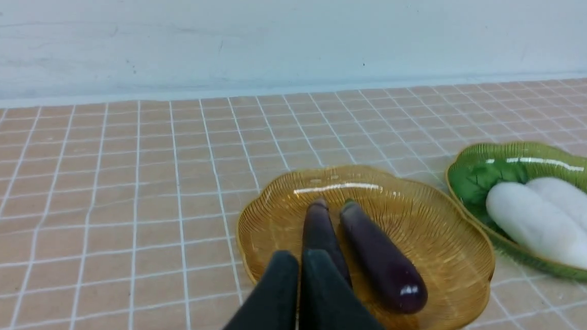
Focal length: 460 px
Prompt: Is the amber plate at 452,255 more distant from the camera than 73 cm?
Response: no

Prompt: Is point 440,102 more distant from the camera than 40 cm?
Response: yes

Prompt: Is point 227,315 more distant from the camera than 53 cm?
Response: no

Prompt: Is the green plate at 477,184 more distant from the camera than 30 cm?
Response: yes

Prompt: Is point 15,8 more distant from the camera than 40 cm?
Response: yes

